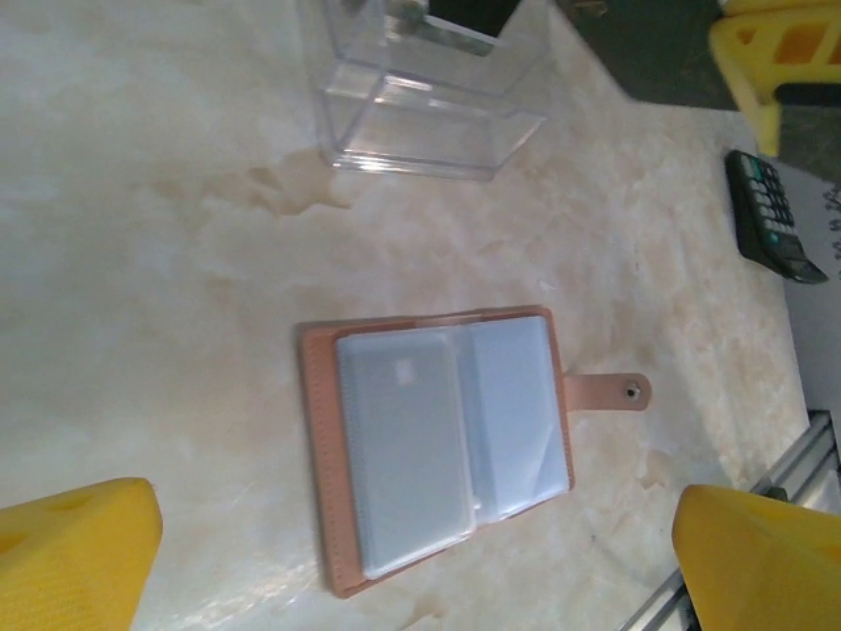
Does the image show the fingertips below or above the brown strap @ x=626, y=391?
below
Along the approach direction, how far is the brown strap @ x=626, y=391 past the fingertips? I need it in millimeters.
about 171 mm
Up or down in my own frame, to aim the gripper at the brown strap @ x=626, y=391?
down
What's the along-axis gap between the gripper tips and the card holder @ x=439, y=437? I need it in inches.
about 4.5 in
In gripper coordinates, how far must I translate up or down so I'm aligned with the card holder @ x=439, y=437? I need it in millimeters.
down by 76 mm
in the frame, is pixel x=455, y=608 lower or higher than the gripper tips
lower
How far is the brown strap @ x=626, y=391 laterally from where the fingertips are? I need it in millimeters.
right by 117 mm
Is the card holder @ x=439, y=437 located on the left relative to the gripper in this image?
no
